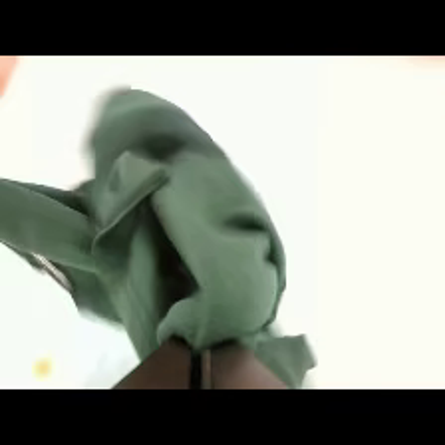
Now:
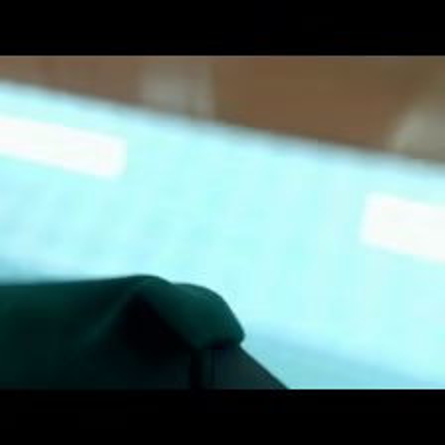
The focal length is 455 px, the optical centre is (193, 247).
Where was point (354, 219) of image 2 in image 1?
out of view
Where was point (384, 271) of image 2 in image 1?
out of view
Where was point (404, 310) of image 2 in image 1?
out of view
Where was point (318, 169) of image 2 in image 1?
out of view
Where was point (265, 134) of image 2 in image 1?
out of view
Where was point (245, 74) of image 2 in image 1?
out of view
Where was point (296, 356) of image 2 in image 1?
out of view
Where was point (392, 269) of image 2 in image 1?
out of view
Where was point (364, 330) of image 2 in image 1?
out of view
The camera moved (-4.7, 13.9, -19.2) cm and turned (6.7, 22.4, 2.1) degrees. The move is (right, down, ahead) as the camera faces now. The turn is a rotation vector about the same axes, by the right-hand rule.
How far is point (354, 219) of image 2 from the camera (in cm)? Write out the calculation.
Match in image 1: out of view, so can't triangulate
Depth by eye ≈ 66.8 cm
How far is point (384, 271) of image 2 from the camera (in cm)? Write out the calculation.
Match in image 1: out of view, so can't triangulate
Depth by eye ≈ 62.9 cm
